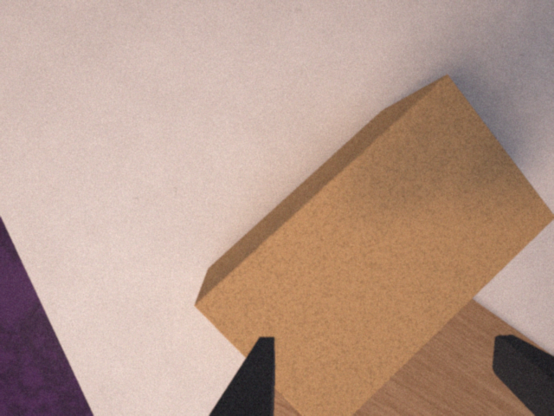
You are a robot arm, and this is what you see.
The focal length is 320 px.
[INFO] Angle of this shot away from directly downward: 8 degrees
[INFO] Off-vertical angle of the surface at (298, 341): 90 degrees
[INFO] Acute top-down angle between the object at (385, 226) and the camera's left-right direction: 42 degrees
